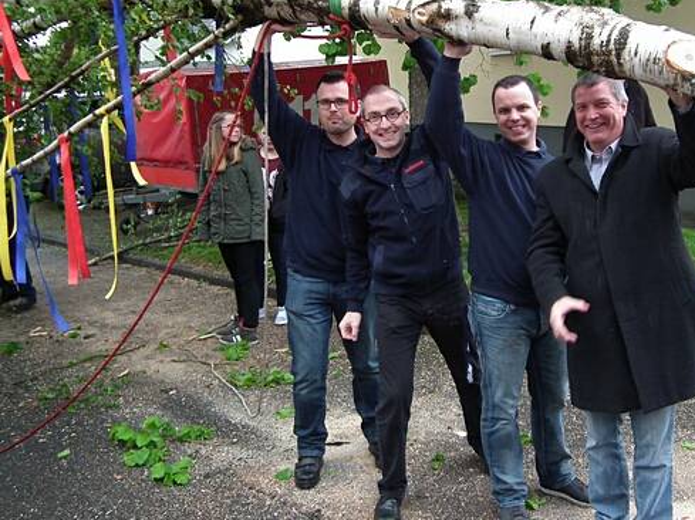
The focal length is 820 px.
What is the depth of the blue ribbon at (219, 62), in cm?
436.1
